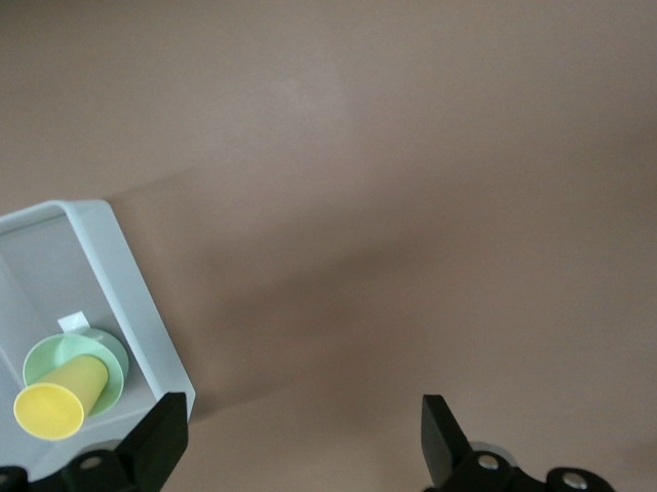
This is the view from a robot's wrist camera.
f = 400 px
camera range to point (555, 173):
52.7 centimetres.
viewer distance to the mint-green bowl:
52.6 centimetres.
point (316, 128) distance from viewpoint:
49.2 centimetres.
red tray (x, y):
Not in the image.
